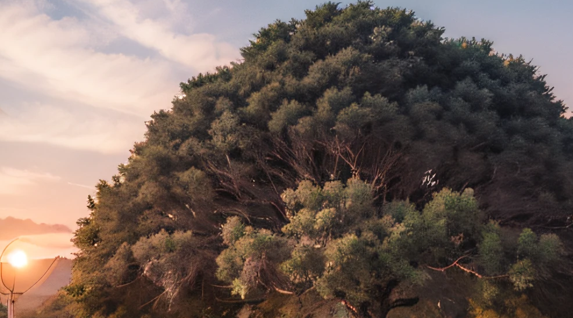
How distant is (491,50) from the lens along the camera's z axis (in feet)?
112

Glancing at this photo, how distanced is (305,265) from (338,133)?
5.79 m

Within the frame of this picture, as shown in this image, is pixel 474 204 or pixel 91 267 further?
pixel 91 267

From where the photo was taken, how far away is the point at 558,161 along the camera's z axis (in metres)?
28.4

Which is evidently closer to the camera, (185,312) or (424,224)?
(424,224)

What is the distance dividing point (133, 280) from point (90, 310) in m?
3.93

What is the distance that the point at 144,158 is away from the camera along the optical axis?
2946cm

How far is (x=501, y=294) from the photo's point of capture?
27.9 metres

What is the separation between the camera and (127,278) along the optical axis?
1217 inches

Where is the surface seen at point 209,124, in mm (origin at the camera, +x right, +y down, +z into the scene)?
(-3549, -1600, 29551)

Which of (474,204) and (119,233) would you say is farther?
(119,233)

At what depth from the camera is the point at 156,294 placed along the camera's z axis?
32970 mm

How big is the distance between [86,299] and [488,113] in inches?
840

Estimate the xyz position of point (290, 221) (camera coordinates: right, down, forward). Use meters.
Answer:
(0.17, 2.72, 27.59)

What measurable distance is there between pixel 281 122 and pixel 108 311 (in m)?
14.6

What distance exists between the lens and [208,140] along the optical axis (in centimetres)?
2853

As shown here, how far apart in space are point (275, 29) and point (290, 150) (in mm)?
6930

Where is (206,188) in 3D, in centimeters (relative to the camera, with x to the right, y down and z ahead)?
(-353, 129, 2802)

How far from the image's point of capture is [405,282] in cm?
2468

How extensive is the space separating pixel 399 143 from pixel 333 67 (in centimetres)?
457

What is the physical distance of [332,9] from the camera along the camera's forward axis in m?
31.4
